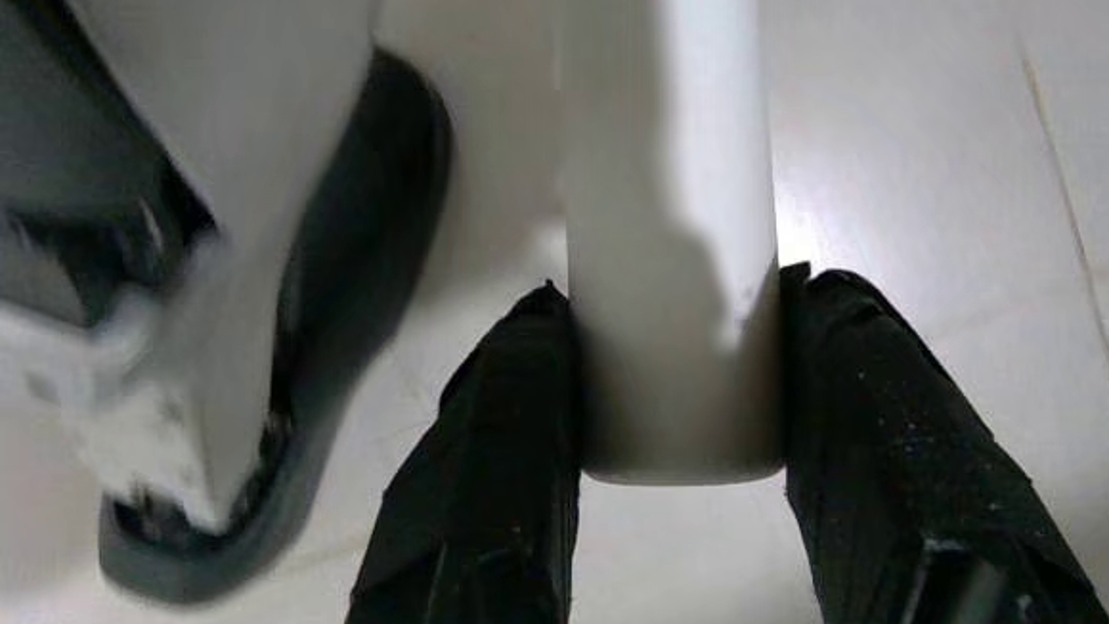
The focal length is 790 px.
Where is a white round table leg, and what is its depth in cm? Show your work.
Location: (662, 129)
Edge pixels: (563, 138), (768, 125)
Size in pixels = sqrt((768 - 563)^2 + (138 - 125)^2) = 205 px
True size: about 2.4 cm
Depth = focal length * true size / size in pixels = 790 * 2.4 / 205 = 9.2 cm
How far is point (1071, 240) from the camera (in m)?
0.441
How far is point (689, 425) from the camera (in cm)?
8.5
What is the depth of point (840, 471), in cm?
7.4
